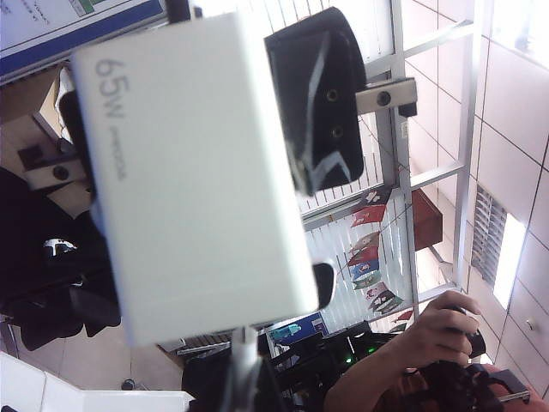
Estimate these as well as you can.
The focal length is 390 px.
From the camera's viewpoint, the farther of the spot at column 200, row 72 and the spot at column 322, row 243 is the spot at column 322, row 243.
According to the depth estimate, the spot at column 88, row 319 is 1.01 metres from the camera.
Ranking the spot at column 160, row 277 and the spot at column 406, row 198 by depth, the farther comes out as the spot at column 406, row 198.
